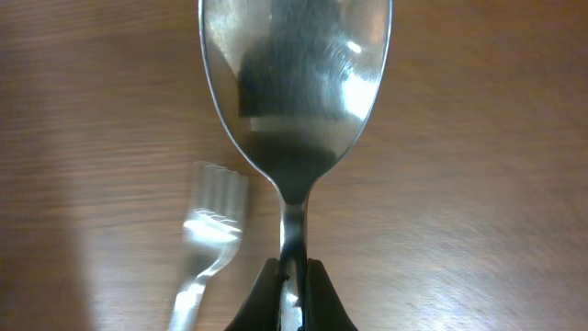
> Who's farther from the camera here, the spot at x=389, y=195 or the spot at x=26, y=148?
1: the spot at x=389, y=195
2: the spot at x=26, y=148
2
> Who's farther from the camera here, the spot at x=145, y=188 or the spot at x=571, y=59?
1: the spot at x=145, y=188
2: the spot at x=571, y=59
1
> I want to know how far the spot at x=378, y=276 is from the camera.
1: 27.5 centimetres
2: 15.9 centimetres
2
